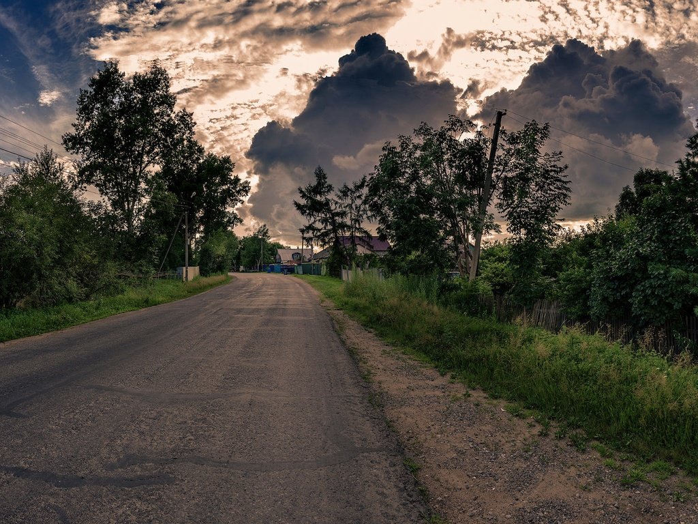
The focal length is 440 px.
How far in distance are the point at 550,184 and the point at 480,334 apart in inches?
400

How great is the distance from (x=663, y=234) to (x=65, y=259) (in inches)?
771

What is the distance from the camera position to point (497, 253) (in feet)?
65.7

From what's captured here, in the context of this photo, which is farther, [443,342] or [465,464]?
[443,342]

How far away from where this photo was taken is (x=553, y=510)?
3.42 metres

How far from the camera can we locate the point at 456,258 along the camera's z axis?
19.5 m

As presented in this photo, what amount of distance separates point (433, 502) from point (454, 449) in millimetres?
1135

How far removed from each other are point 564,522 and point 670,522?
0.78 meters

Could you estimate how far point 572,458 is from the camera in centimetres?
433

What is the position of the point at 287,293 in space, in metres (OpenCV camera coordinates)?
(-4.17, 2.14, 29.44)

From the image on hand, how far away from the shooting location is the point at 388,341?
36.8 ft

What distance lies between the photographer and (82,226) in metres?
19.1

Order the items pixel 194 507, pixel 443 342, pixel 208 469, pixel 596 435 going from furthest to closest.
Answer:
pixel 443 342 > pixel 596 435 > pixel 208 469 > pixel 194 507

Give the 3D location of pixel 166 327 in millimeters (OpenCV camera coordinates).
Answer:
(-5483, 1958, 13102)

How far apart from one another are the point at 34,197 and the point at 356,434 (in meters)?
16.2

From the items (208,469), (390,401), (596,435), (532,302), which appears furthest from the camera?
(532,302)

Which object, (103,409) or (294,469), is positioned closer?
(294,469)

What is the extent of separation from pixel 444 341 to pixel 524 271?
21.3 ft

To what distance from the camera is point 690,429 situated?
15.2 ft

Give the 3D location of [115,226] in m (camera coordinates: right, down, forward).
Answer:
(-18.04, -2.76, 33.66)

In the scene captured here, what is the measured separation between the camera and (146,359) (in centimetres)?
843

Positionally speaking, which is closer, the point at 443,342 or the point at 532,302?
the point at 443,342

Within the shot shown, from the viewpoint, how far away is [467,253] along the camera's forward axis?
798 inches
